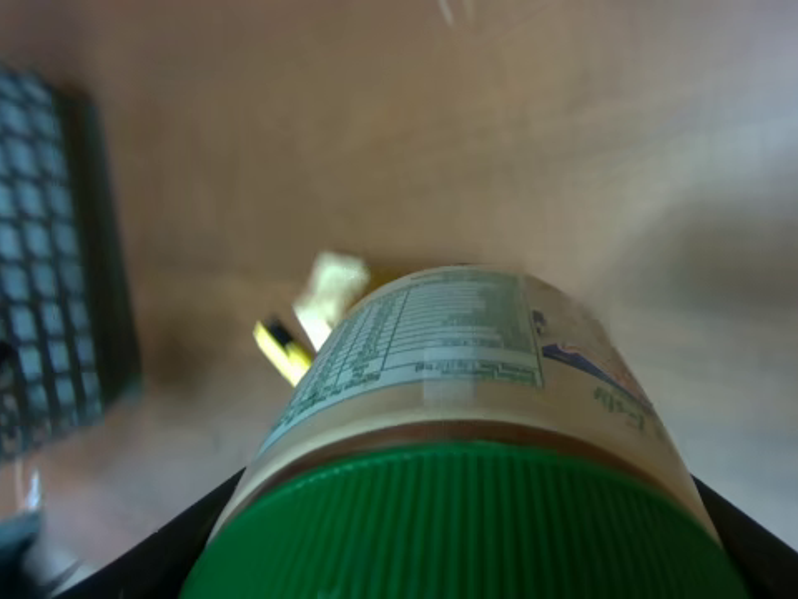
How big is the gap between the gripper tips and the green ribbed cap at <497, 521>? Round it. Distance is 4 centimeters.
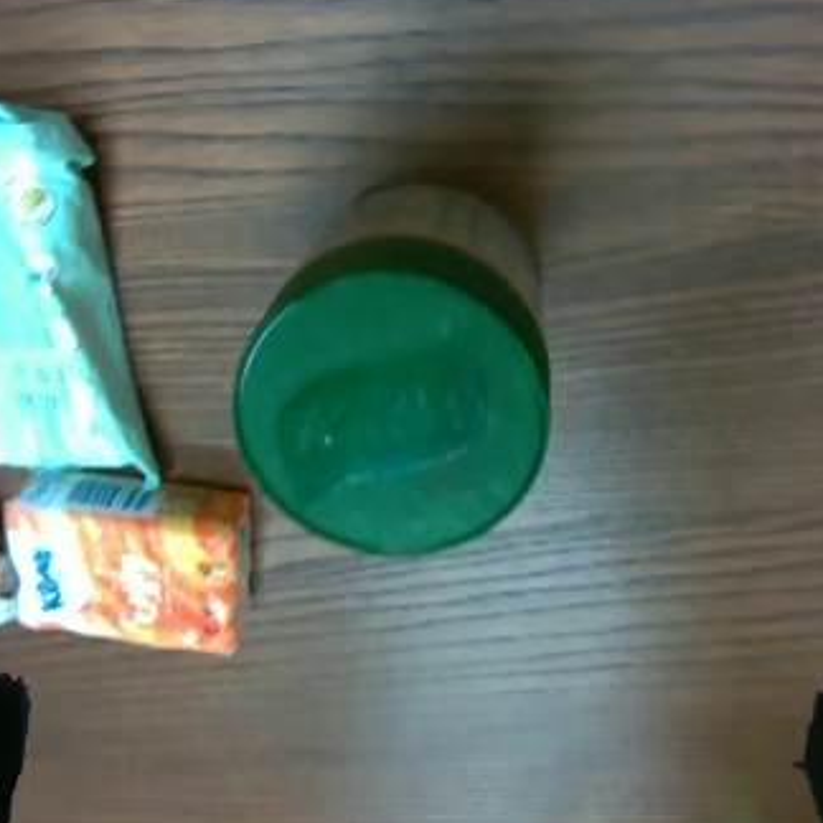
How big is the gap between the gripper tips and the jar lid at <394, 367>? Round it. Distance is 8 centimeters.
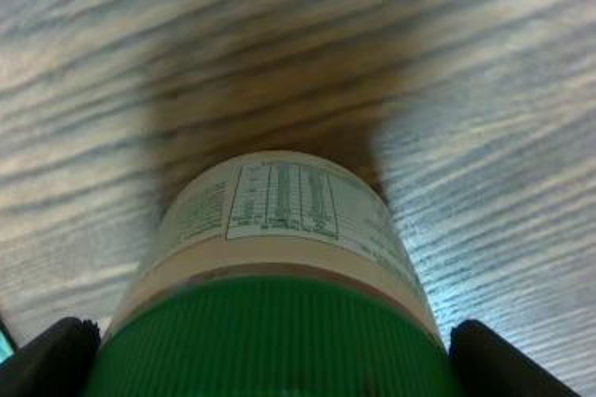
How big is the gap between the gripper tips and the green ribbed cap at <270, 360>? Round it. Distance is 3 centimeters.
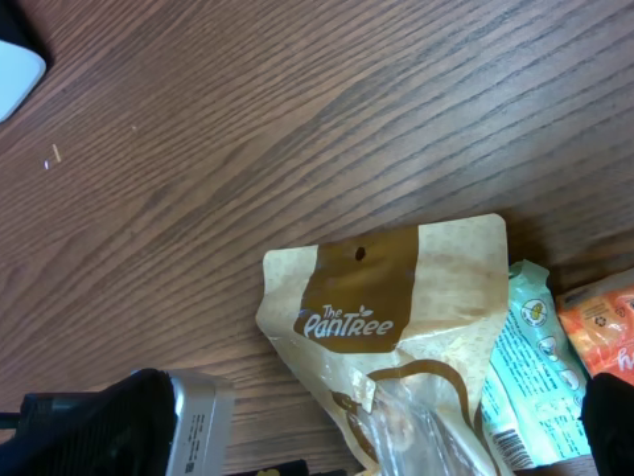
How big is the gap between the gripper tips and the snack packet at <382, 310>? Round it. Distance is 11 centimeters.
